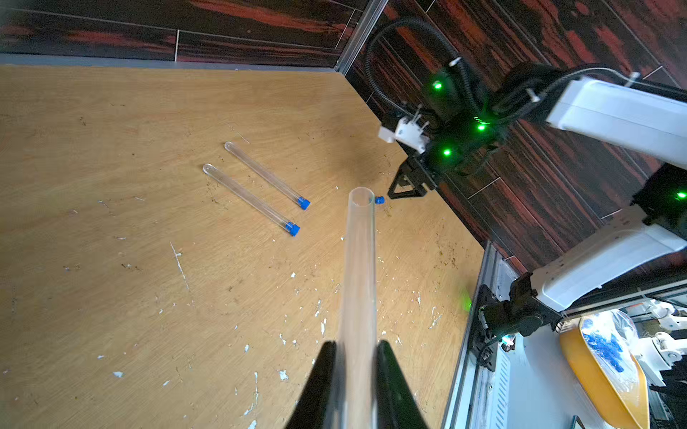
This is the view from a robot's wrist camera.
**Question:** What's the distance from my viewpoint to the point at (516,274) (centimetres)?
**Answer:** 77.5 cm.

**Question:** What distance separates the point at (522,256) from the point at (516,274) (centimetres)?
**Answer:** approx 6.4 cm

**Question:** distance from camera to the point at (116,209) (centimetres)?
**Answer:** It's roughly 27.0 cm from the lens.

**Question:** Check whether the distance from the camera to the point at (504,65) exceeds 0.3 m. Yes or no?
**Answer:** yes

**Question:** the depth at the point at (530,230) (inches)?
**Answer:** The depth is 27.7 in.

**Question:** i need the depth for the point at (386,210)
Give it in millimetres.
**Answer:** I'd say 570 mm.

